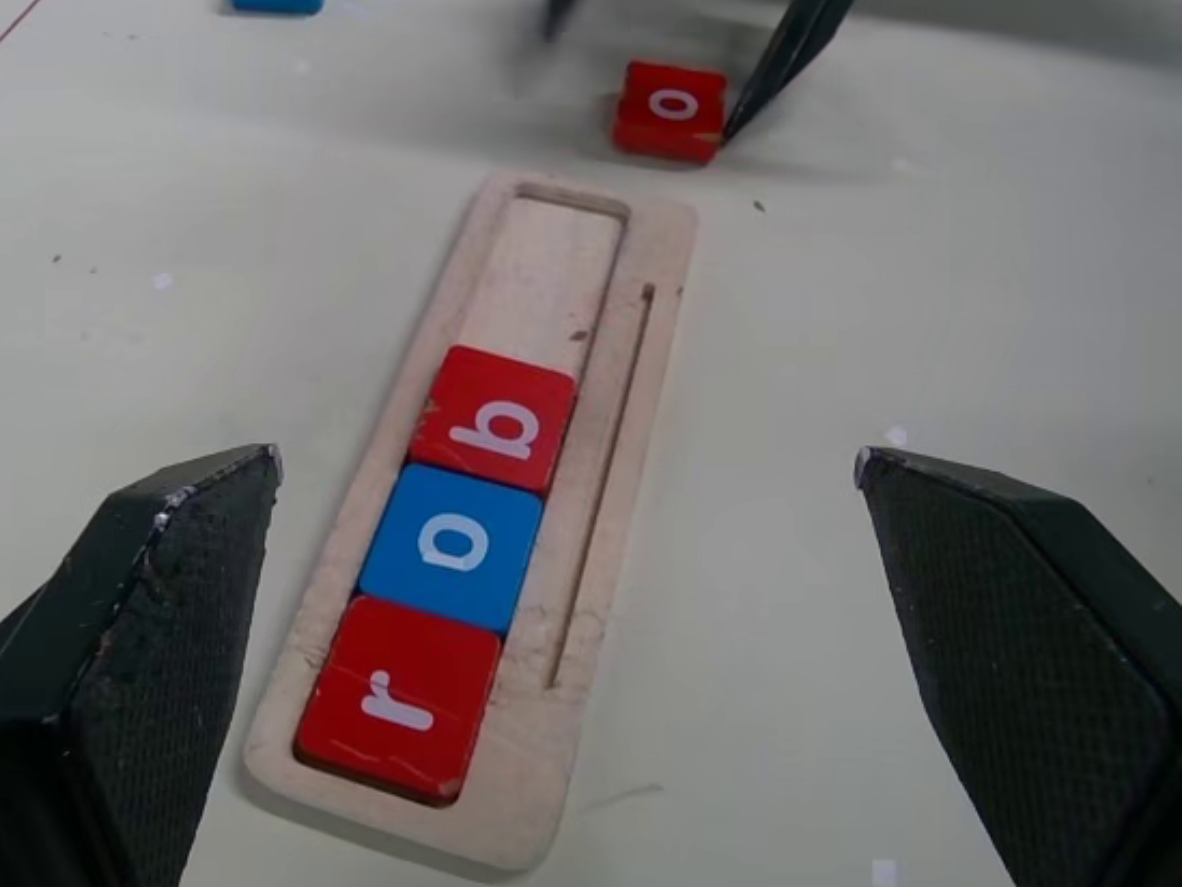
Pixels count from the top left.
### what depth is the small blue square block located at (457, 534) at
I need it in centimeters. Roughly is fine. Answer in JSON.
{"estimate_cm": 18}

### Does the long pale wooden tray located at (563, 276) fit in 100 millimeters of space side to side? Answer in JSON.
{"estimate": true}

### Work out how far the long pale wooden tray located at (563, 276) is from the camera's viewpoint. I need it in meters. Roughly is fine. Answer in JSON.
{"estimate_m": 0.22}

